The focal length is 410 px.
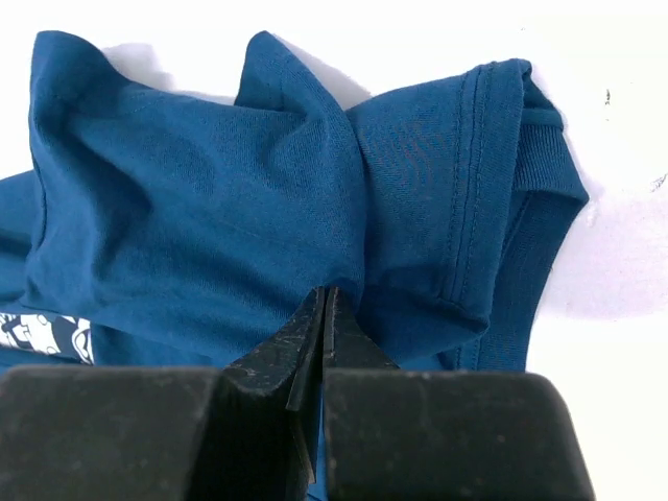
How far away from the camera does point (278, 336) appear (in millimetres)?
98

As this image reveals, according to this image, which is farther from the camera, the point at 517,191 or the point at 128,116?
the point at 128,116

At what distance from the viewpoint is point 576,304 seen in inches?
5.79

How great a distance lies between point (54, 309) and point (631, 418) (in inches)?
10.07

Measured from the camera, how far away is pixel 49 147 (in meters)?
0.156

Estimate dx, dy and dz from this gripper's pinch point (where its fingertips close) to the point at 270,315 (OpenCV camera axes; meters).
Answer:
(-0.021, 0.007, 0.003)

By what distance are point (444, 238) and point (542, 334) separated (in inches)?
2.29

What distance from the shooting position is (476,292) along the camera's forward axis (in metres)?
0.139

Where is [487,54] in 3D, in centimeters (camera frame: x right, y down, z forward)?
(4.7, -6.3, 13.3)

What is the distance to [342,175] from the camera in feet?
0.434

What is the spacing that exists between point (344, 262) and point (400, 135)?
0.148 ft

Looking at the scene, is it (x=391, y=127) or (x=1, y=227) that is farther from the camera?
(x=1, y=227)

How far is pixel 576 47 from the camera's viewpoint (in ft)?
0.410

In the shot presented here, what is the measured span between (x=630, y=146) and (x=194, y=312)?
16.5 cm

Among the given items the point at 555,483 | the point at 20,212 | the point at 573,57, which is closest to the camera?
the point at 555,483

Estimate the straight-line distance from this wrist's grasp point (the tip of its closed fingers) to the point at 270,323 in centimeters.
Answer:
2.4

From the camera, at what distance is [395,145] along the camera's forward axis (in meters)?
0.132

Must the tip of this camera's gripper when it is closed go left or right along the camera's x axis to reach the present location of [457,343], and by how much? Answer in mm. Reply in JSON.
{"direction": "right", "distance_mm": 46}

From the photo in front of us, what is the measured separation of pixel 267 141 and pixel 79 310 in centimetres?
11.9

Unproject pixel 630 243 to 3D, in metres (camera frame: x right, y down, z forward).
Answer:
(0.096, -0.002, 0.136)

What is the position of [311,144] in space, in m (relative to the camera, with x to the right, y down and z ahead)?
(-0.010, -0.035, 0.137)

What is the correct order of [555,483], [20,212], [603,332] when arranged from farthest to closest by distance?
[20,212] > [603,332] > [555,483]

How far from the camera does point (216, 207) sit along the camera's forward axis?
15.1cm

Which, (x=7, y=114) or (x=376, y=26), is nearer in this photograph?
(x=376, y=26)

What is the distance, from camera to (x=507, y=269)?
14.4 centimetres

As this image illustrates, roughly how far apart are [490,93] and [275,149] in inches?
2.80

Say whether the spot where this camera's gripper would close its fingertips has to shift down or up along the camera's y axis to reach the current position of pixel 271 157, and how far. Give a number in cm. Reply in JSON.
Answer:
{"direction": "up", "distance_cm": 5.0}
